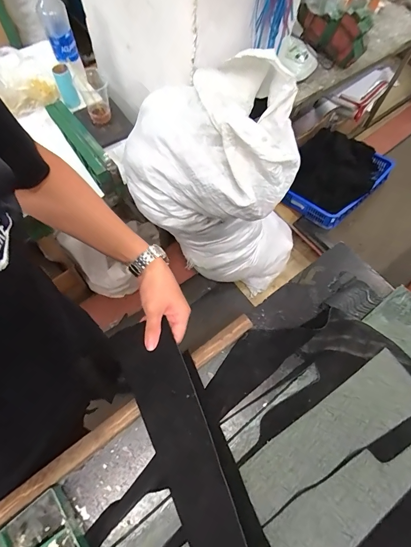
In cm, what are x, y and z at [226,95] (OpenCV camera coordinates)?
(5.3, -44.6, 79.1)

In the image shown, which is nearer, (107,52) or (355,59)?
(107,52)

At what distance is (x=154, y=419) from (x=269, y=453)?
0.601 feet

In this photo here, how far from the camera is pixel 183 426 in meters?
0.451

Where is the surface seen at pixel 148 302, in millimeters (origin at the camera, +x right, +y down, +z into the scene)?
(-89, 45, 491)

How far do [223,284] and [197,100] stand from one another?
3.032 feet

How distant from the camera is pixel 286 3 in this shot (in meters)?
1.002

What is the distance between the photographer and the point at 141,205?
0.962m

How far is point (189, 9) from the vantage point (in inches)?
32.08

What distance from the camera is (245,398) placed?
526 mm

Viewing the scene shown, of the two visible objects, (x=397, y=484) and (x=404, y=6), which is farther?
(x=404, y=6)

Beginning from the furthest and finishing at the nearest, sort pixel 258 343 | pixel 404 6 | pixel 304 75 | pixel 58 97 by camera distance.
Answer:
pixel 404 6 → pixel 304 75 → pixel 58 97 → pixel 258 343

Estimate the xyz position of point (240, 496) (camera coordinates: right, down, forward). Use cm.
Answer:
(5.0, 31.7, 45.0)

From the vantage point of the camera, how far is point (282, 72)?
72.3 cm

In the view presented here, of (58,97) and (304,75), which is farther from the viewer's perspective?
(304,75)

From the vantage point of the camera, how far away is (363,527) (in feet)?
1.441

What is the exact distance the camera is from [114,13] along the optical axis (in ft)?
3.442

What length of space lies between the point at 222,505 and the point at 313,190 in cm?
182.1

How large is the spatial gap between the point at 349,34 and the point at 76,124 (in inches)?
44.69

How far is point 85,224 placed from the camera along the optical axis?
1.527ft

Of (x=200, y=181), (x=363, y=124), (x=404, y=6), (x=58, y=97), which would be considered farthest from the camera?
(x=363, y=124)

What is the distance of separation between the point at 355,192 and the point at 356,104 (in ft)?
1.488

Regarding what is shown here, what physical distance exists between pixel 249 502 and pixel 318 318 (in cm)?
31.6
